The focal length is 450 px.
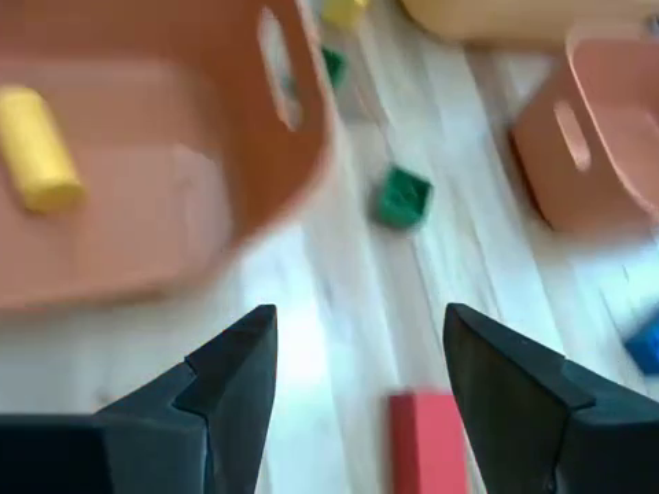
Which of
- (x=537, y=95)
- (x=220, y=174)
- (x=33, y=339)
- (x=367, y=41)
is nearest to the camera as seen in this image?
(x=33, y=339)

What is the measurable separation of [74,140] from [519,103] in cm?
35.2

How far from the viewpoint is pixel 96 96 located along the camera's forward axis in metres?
0.273

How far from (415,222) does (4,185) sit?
0.804 ft

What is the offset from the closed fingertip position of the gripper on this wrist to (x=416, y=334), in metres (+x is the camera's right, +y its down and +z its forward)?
(0.049, 0.037, 0.180)

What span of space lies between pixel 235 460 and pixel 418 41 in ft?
1.265

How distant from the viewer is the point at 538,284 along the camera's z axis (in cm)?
33.3

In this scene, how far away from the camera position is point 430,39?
1.273 feet

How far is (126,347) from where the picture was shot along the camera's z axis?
0.235 metres

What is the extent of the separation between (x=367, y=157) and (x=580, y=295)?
0.633ft

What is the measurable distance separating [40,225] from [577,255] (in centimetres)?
37.3

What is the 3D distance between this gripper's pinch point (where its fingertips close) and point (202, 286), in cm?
17.0

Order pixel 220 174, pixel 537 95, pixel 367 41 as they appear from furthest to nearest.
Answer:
pixel 367 41
pixel 537 95
pixel 220 174

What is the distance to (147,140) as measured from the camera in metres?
0.275

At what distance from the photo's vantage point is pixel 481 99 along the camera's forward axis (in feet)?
1.252

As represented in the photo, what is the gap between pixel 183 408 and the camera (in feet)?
0.197

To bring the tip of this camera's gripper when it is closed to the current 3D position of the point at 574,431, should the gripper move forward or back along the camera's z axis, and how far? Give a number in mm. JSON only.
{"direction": "back", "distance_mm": 50}

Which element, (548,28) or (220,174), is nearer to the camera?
(220,174)

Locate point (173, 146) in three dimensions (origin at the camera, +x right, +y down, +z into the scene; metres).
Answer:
(-0.099, -0.064, 0.279)

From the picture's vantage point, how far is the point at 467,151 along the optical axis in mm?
356

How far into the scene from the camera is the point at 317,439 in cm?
24.9

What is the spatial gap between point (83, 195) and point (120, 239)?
3.2 centimetres

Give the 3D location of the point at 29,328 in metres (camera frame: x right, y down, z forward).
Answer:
(-0.156, 0.042, 0.224)

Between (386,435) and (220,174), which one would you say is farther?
(220,174)

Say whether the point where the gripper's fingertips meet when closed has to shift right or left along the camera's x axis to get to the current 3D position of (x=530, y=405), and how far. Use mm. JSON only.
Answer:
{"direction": "right", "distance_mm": 24}

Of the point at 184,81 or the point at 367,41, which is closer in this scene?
the point at 184,81

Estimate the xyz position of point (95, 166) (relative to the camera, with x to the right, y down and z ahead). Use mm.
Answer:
(-139, -48, 258)
